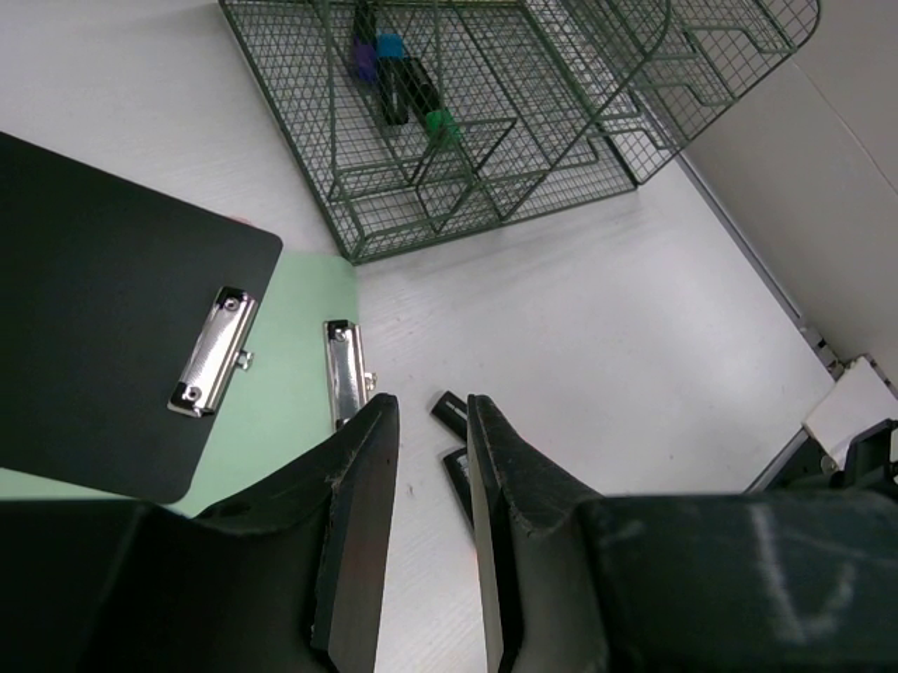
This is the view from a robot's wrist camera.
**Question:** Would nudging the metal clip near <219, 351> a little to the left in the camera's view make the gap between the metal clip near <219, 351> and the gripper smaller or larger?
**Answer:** Larger.

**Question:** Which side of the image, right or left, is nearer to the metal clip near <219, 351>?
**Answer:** Left.

